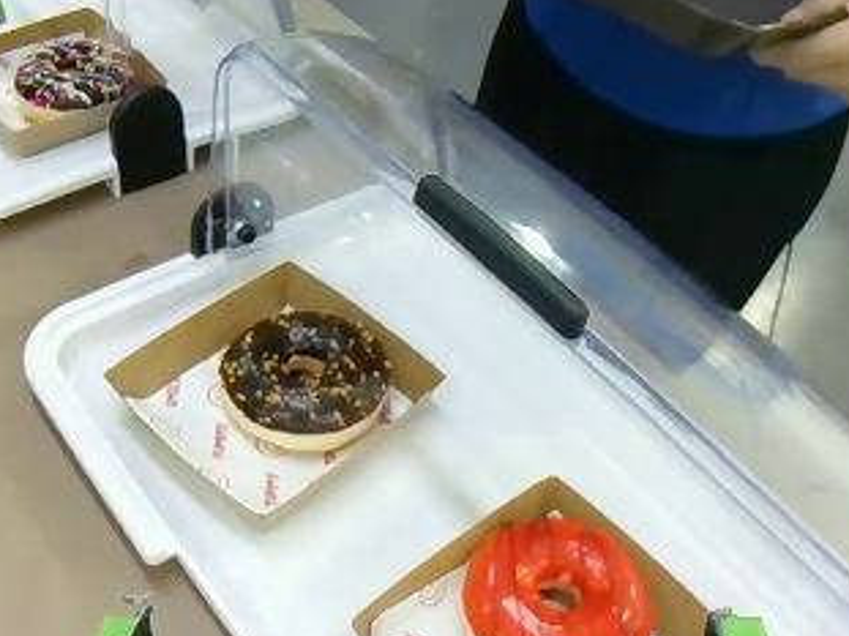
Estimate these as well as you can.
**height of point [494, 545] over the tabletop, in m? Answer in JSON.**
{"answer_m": 0.042}

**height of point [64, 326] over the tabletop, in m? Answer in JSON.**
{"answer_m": 0.029}

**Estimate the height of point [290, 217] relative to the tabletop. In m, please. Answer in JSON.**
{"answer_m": 0.028}

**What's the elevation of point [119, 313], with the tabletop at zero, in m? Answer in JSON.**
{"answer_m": 0.027}

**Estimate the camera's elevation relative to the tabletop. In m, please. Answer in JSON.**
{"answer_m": 0.442}

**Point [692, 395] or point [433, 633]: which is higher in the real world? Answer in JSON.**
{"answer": "point [692, 395]"}

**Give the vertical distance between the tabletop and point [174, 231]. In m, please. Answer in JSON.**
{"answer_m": 0.000}

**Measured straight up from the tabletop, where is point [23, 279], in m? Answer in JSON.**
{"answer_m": 0.000}

